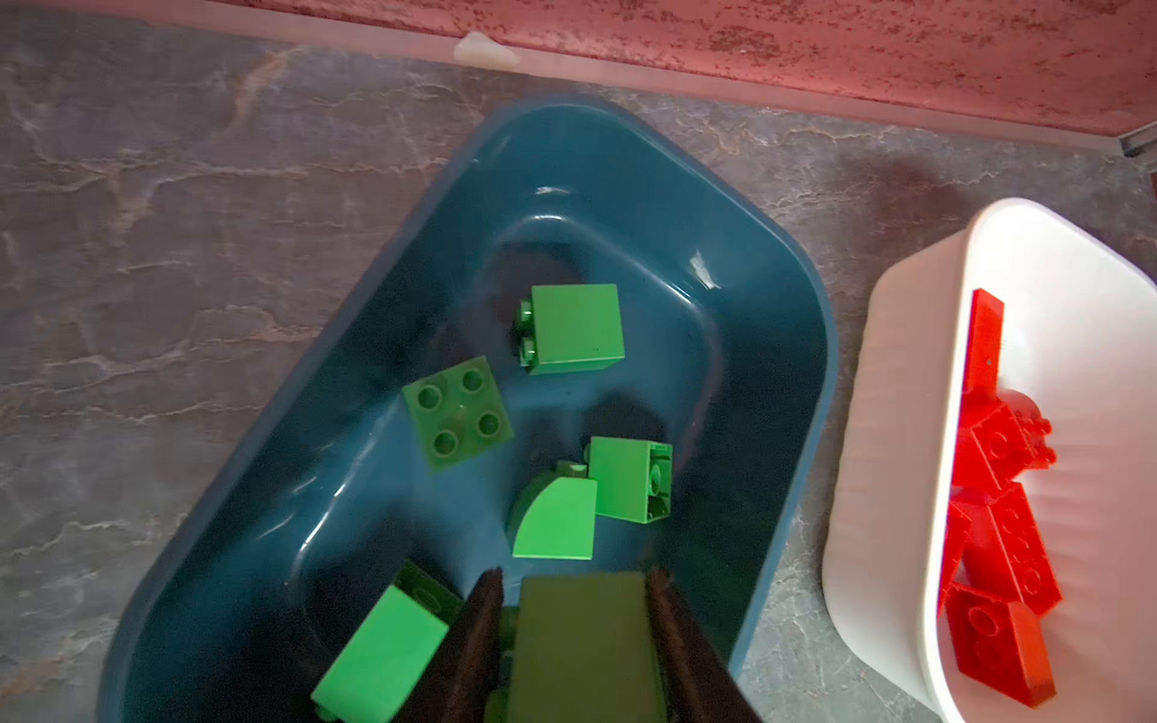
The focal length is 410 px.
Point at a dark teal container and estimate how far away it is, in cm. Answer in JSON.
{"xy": [814, 326], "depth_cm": 17.0}
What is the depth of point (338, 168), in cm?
19.3
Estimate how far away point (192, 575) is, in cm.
10.9
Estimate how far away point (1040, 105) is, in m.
0.339
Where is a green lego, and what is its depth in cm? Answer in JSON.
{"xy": [585, 639], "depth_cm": 7.8}
